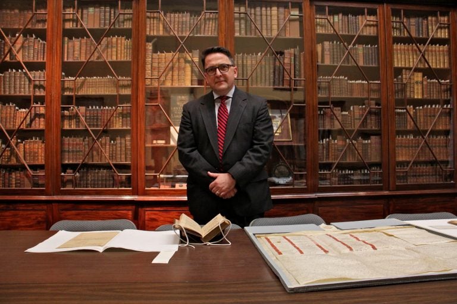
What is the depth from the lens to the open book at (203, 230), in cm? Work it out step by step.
Edges: (173, 224), (230, 225)
Real span across the view ≈ 22.2 cm
Apparent span = sqrt((230 - 173)^2 + (225 - 224)^2) = 57 px
Focal length ≈ 320 px
Depth = focal length * real span / apparent span = 320 * 22.2 / 57 = 124.6 cm
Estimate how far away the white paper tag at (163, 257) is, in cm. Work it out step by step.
Edges: (151, 263), (175, 251)
Real span across the view ≈ 8.8 cm
Apparent span = sqrt((175 - 151)^2 + (263 - 251)^2) = 27 px
Depth = focal length * real span / apparent span = 320 * 8.8 / 27 = 104.3 cm
